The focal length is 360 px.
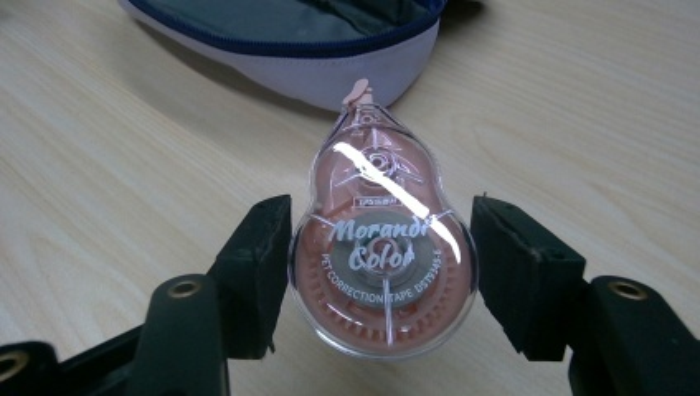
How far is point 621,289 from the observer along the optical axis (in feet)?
0.21

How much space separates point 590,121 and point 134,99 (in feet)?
0.91

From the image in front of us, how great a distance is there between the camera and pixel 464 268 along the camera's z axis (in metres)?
0.08

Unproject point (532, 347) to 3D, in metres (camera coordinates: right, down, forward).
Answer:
(0.037, 0.030, 0.072)

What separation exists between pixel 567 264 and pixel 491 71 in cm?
20.9

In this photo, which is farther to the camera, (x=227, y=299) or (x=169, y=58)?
(x=169, y=58)

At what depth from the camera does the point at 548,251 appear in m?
0.07

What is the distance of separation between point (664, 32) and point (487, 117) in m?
0.19

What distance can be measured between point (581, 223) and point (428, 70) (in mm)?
133

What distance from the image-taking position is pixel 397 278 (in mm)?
78

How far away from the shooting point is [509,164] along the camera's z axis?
19.6 cm

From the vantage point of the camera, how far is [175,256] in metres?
0.16

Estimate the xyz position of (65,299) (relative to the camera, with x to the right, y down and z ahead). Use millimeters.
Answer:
(-118, 42, 148)

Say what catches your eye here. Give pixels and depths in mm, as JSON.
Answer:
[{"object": "pencil case", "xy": [331, 50], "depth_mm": 172}, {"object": "correction tape", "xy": [383, 254], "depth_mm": 79}]

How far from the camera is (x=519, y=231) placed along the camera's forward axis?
76 millimetres

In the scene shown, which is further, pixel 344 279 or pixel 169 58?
pixel 169 58

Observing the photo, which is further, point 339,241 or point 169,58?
point 169,58

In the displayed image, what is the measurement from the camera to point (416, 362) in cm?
13.9
